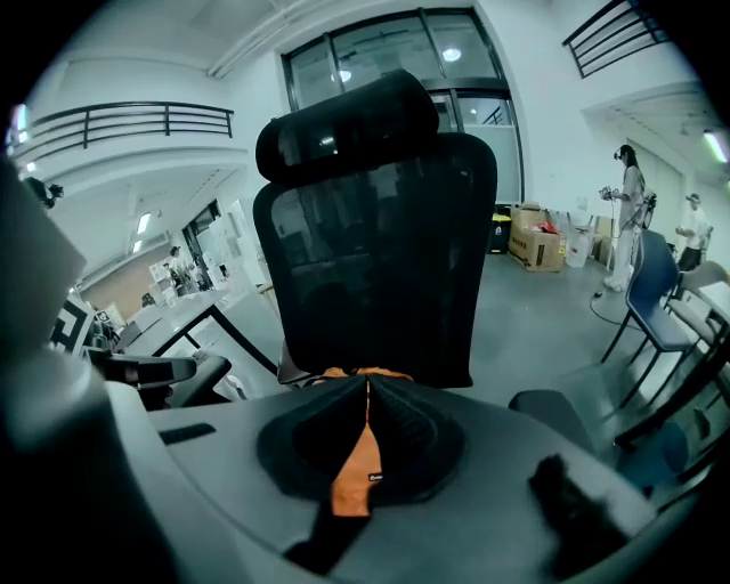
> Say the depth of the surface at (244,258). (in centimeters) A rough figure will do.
294 centimeters.
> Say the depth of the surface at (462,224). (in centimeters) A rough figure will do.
25 centimeters.
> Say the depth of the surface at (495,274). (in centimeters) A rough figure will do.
174 centimeters.
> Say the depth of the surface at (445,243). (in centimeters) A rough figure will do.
27 centimeters.
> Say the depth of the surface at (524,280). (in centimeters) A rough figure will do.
152 centimeters.
